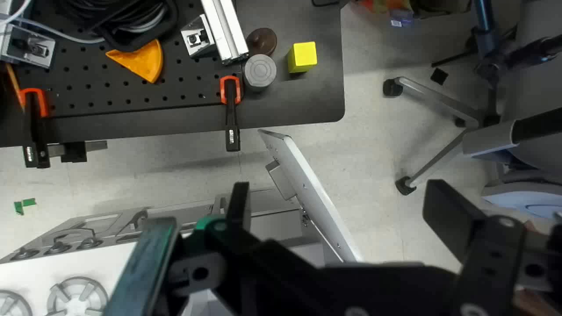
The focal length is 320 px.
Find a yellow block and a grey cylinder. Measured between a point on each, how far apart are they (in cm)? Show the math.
Yellow block: pixel (302, 56), depth: about 43.9 cm
Grey cylinder: pixel (260, 72), depth: about 43.3 cm
Difference in the image plane: about 6.2 cm
Depth difference = 43.9 - 43.3 = 0.6 cm
Distance = sqrt(difference in the image plane^2 + depth difference^2) = sqrt(6.2^2 + 0.6^2) = 6.2 cm
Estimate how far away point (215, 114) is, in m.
0.490
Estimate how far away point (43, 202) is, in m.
1.154
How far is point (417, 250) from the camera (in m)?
1.453
